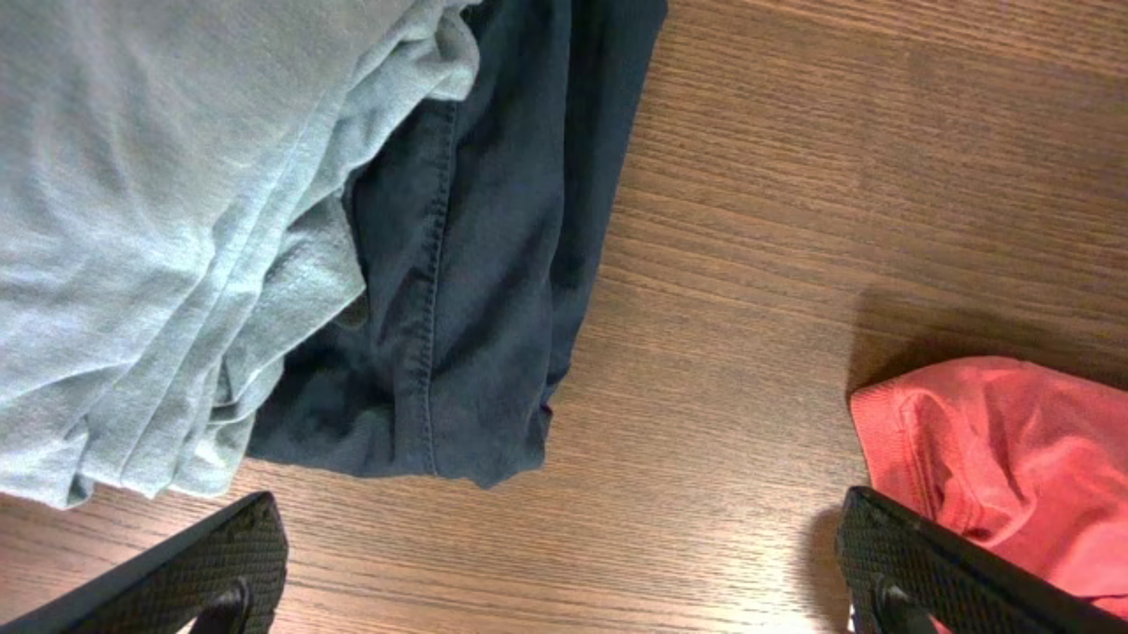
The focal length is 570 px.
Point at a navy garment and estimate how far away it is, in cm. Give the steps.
Position in the image: (413, 393)
Endpoints: (350, 198), (596, 268)
Size in the image = sqrt((596 - 350)^2 + (268 - 198)^2) = 256 px
Real size: about 8.2 cm
Depth = focal length * real size / size in the image = 570 * 8.2 / 256 = 18.3 cm
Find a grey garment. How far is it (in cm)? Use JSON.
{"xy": [198, 113], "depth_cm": 11.9}
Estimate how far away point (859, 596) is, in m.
0.089
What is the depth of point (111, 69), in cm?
11.7
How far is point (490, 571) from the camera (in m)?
0.252
